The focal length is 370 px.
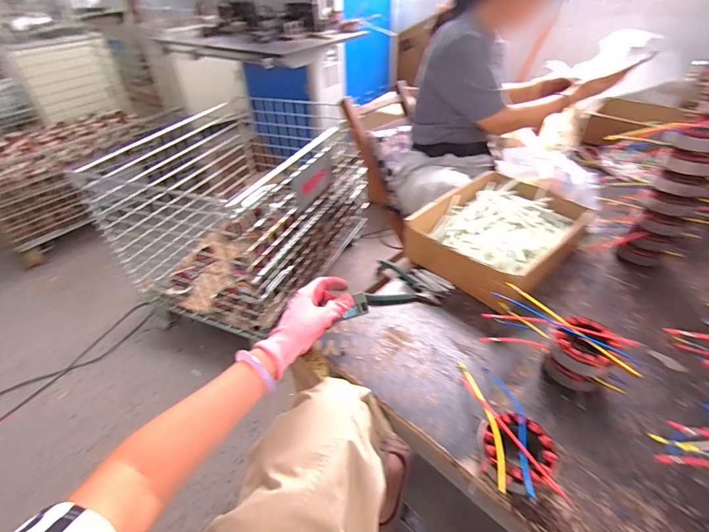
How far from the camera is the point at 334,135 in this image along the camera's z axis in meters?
1.24

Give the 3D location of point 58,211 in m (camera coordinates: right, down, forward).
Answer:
(-1.368, -0.250, 1.725)

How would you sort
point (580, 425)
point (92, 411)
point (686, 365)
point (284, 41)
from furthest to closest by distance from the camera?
point (284, 41) → point (92, 411) → point (686, 365) → point (580, 425)

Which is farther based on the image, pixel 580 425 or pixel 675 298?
pixel 675 298

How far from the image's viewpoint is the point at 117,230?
4.047ft

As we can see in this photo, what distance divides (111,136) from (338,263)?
136.5 centimetres

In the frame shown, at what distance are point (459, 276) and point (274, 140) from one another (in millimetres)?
1207

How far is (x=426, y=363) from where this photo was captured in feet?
1.90

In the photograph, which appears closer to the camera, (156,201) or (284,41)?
(156,201)

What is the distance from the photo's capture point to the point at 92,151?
1.83 meters

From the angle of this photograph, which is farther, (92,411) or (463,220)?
(92,411)

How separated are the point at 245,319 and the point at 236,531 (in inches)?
31.42

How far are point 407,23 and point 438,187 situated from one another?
170.7 centimetres

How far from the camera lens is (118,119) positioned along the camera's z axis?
2.19 m

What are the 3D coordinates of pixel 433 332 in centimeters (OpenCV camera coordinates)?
(13.3, 11.2, 62.7)

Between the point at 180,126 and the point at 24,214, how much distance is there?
89.1cm

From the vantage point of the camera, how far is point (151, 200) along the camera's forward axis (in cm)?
128.4

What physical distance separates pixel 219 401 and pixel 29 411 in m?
1.22

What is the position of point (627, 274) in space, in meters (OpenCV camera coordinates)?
(0.538, 0.018, 0.734)

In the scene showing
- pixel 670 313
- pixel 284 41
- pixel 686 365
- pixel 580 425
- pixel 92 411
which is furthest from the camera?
pixel 284 41

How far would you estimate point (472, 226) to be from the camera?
2.542 feet

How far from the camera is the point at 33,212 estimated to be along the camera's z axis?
1683 mm

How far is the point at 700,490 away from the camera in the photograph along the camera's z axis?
17.29 inches
